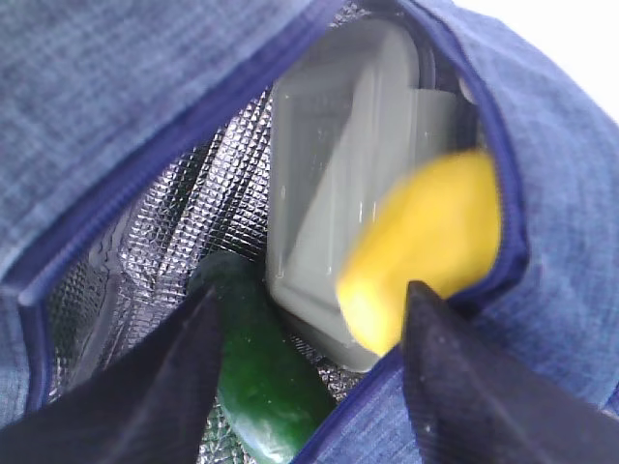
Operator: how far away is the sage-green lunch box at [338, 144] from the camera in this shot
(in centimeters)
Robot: 19.3 centimeters
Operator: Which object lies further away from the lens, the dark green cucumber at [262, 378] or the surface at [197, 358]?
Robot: the dark green cucumber at [262, 378]
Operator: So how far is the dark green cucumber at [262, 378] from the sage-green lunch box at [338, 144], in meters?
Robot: 0.096 meters
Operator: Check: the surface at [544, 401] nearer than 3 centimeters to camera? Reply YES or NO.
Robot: NO
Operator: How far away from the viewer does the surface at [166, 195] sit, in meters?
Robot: 0.293 meters
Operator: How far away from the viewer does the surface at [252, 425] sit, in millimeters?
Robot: 169 millimeters
